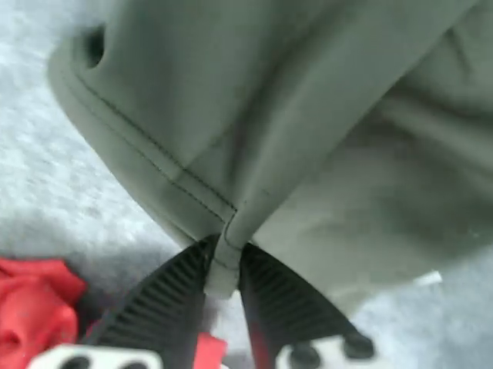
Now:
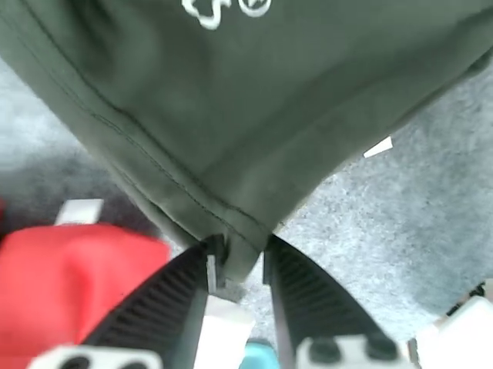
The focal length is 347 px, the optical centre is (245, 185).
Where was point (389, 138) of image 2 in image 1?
[437, 272]
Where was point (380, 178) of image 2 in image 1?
[424, 302]
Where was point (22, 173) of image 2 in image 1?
[113, 259]
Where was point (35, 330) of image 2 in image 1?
out of view
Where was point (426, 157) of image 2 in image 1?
[469, 289]
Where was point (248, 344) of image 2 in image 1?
out of view
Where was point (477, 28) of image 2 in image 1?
out of view
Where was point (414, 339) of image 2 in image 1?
out of view
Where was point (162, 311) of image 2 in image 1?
on the gripper
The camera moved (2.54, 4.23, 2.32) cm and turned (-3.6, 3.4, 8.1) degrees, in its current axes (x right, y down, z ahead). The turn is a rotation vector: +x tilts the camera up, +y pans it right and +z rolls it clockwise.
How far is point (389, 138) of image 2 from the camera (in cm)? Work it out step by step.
In image 1: (437, 272)
Lens distortion: small
Without the rotation = (437, 272) rotated by (3.6, -3.4, -8.1) degrees = (417, 222)
Parallax in y = 222 - 138 = 84 px
Pixels from centre = 222 - 185 = 37 px
Depth = (focal length * move down - pixels from centre * move ahead) / parallax = (347 * 4.23 - 37 * 2.32) / 84 = (1467.81 - 85.84) / 84 = 1381.97 / 84 = 16.5 cm
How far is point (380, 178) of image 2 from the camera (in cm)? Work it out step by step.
In image 1: (424, 302)
Lens distortion: small
Without the rotation = (424, 302) rotated by (3.6, -3.4, -8.1) degrees = (408, 252)
Parallax in y = 252 - 178 = 74 px
Pixels from centre = 252 - 185 = 67 px
Depth = (focal length * move down - pixels from centre * move ahead) / parallax = (347 * 4.23 - 67 * 2.32) / 74 = (1467.81 - 155.44) / 74 = 1312.37 / 74 = 17.7 cm
